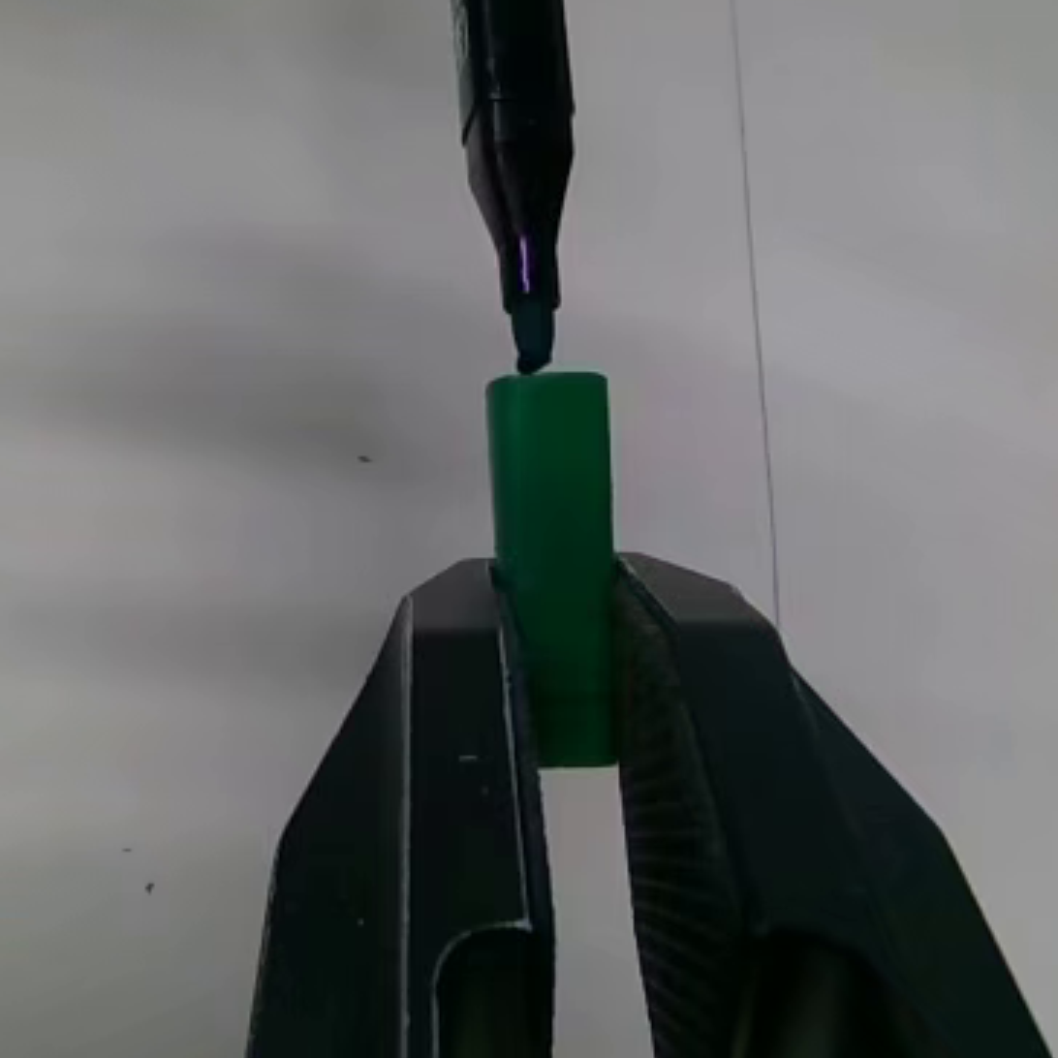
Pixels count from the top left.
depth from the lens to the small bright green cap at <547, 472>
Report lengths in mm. about 96 mm
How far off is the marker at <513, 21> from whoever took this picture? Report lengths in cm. about 11.3 cm
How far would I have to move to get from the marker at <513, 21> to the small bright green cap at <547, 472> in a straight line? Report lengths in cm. about 4.9 cm
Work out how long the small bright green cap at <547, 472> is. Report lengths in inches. about 1.3 in
